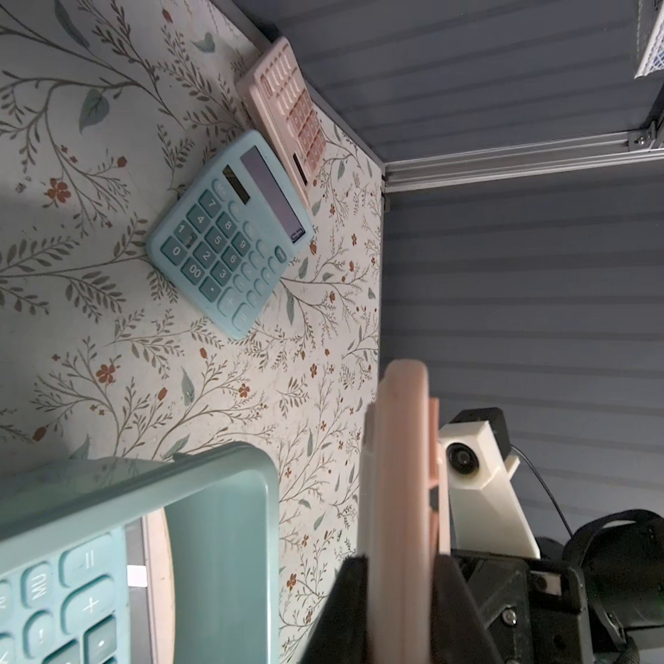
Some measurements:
Aiming the end effector at the pink calculator located at (273, 89) requires, in the camera image, a move up.
With respect to the fingers, the pink calculator located at (273, 89) is located on the left.
In the wrist camera image, the vertical offset of the blue calculator located at (223, 245) from the gripper's pointing line is 9 millimetres up.
